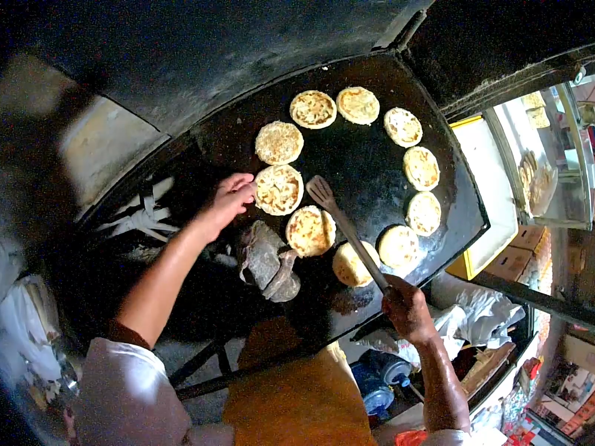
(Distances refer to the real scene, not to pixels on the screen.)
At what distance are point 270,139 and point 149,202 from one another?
1.499 ft

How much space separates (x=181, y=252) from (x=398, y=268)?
445 mm

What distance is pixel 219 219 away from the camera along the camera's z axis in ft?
1.195

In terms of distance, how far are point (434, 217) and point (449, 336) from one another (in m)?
0.892

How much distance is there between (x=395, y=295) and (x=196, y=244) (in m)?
0.339

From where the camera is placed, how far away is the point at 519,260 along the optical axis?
0.927 m

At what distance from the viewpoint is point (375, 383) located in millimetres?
1096

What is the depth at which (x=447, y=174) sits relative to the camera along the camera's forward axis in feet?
1.602

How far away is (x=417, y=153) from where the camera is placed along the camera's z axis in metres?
0.477

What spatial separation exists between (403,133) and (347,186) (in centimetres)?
20.0

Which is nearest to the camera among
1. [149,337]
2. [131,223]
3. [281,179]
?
[149,337]

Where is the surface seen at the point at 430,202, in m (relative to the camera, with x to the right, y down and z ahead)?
(0.315, -0.050, 0.478)

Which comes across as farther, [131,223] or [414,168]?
[131,223]

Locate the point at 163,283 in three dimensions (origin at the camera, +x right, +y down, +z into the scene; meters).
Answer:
(-0.196, 0.086, 0.281)

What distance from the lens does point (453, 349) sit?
0.945 meters

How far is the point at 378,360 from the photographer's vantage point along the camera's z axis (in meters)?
1.112

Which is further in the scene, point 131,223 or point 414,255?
point 131,223

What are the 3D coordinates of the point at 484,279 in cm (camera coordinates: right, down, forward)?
(109.2, 33.0, 98.2)

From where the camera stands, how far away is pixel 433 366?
0.274m

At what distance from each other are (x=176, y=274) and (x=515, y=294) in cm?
143.8

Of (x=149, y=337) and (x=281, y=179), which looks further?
(x=281, y=179)

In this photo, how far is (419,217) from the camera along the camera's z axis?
0.476m

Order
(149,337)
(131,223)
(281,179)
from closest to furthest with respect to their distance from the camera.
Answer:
1. (149,337)
2. (281,179)
3. (131,223)
